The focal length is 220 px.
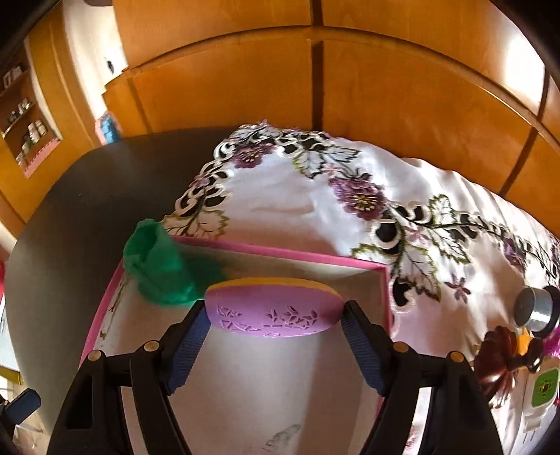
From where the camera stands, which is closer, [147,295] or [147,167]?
[147,295]

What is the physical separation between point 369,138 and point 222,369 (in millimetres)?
347

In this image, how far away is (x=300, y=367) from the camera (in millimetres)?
114

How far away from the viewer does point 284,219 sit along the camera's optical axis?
0.590ft

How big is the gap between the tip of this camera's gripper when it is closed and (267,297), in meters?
0.034

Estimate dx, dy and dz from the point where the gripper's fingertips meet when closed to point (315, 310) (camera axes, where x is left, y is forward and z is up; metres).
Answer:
(-0.018, -0.033, 0.005)

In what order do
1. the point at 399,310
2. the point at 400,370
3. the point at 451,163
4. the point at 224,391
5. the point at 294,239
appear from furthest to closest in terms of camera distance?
the point at 451,163 > the point at 294,239 > the point at 399,310 > the point at 224,391 > the point at 400,370

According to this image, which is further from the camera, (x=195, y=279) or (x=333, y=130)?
(x=333, y=130)

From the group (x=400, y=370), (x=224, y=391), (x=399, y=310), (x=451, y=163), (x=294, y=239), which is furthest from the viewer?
(x=451, y=163)

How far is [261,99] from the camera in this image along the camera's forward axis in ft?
0.945

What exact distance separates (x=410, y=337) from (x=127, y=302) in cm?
21.8

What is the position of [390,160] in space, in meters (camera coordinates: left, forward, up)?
(-0.143, 0.226, 0.105)

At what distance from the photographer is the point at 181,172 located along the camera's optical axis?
25.4cm

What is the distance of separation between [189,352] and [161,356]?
1.5cm

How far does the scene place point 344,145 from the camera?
0.814 feet

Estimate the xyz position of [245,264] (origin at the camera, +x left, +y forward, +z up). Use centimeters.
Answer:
(2.0, 14.5, -1.4)

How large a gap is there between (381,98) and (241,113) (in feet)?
0.753

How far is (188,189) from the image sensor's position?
0.750ft

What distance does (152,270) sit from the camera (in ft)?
0.373

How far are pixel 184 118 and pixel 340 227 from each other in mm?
382

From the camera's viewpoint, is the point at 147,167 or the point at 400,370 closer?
the point at 400,370

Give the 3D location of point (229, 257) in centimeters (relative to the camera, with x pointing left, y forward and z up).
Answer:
(3.1, 14.4, -0.9)

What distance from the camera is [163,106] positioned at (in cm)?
33.4

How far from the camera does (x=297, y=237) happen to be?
0.553ft

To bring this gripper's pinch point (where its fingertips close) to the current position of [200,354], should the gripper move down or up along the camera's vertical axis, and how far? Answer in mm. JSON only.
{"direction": "down", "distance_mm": 36}

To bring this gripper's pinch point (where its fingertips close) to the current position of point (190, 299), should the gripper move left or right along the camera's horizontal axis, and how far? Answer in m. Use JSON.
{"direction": "left", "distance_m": 0.062}

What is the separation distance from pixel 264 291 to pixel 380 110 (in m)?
0.302
